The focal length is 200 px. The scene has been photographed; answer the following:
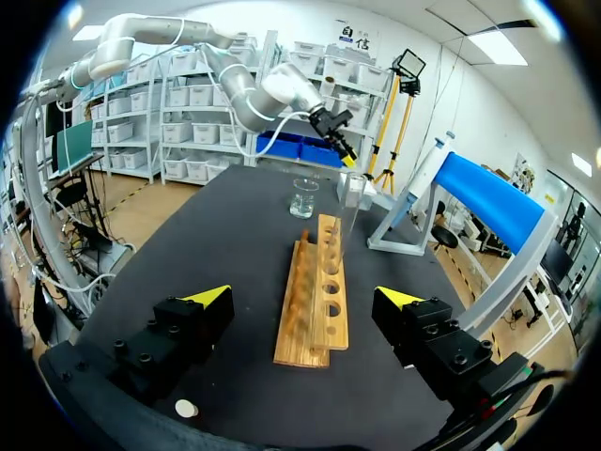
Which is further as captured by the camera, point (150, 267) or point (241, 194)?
point (241, 194)

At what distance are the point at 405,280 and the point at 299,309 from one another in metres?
0.241

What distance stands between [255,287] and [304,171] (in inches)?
79.52

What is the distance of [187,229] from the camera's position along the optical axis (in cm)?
37.3

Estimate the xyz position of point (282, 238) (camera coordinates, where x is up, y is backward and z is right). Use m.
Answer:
(-0.039, -0.416, -0.047)

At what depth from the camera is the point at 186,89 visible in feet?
4.897

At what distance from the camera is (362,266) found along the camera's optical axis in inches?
15.07

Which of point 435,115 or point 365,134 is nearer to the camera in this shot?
point 365,134

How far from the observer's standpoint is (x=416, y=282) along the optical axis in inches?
14.20

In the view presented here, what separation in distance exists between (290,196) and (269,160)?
169.2cm

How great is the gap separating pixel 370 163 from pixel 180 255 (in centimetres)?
176.9

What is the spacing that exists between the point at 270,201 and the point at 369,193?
294 mm

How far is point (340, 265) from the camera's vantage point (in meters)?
0.251

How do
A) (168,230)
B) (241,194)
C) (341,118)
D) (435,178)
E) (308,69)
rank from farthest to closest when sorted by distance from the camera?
(308,69) → (241,194) → (341,118) → (168,230) → (435,178)

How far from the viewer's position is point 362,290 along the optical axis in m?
0.326

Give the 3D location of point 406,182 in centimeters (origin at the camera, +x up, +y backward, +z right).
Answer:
(50.2, -242.4, 138.8)

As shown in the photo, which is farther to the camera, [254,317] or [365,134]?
[365,134]

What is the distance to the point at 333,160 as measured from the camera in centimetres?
178.7

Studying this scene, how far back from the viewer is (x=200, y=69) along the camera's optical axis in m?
1.383

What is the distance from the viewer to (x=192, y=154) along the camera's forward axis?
208.4 centimetres

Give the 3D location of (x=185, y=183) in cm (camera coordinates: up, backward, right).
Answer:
(44.6, -212.0, -147.6)

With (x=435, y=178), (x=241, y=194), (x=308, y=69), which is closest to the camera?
(x=435, y=178)

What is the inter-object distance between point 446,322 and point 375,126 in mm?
2303
